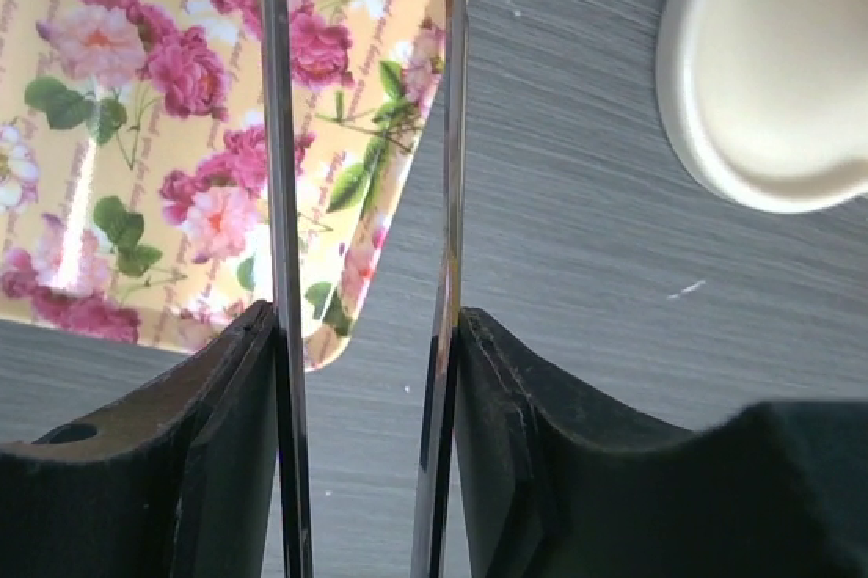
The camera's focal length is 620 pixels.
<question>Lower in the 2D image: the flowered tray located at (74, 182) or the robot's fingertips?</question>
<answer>the robot's fingertips</answer>
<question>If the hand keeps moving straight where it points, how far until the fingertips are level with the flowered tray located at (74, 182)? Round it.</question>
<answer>0.10 meters</answer>
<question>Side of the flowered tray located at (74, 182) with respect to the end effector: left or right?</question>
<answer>left</answer>
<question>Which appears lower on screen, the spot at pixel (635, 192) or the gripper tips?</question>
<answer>the gripper tips</answer>
